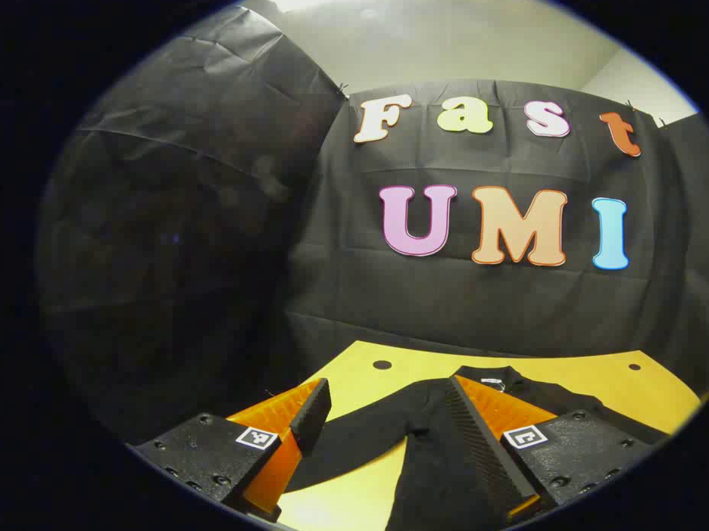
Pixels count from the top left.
Depth check: which is nearer the camera, the collar at pixel 500,374 or pixel 243,196? Answer: The collar at pixel 500,374
camera to pixel 273,106 distance pls Answer: 626 millimeters
Identify the one closer to the camera: pixel 308,116 or pixel 339,370. Answer: Pixel 339,370
How far do you reckon pixel 543,305 is from the collar at pixel 500,374? Answer: 340 millimeters
Say how far pixel 308,116 is from pixel 471,144. Answer: 669 millimeters
